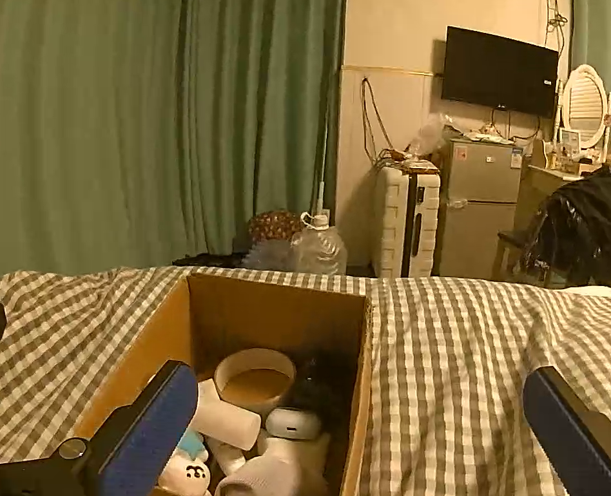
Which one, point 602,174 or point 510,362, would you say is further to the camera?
point 602,174

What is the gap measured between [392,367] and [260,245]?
5.651 feet

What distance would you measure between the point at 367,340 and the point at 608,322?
345 millimetres

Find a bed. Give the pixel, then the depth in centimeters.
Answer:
[492, 399], 33.6 centimeters

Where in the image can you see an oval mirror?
(585, 99)

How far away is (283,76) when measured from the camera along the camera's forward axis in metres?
2.160

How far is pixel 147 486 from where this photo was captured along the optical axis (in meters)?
0.079

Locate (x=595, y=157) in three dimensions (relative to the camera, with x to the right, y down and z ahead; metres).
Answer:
(1.710, -0.556, 1.866)

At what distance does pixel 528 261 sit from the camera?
121.8cm

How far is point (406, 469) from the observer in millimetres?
291

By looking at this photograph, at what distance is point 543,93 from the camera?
192.6 cm

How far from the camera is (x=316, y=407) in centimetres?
33.1

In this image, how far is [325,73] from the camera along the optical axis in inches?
83.95

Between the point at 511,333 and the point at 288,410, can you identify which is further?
the point at 511,333

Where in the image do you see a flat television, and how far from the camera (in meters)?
[499,71], 1.914 meters

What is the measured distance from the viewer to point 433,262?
195.4cm

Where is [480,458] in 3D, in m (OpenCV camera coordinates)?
(0.144, 0.182, 0.281)

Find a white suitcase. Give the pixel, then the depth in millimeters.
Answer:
[406,221], 1849 millimeters

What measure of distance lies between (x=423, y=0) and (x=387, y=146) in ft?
2.975

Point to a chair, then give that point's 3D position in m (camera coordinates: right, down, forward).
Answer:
(588, 221), at (0.941, -0.091, 1.086)

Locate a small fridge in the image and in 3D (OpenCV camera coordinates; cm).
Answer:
[475, 205], at (84.1, -21.3, 184.1)

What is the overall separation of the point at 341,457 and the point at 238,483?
108 mm

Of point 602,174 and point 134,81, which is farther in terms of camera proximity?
point 134,81
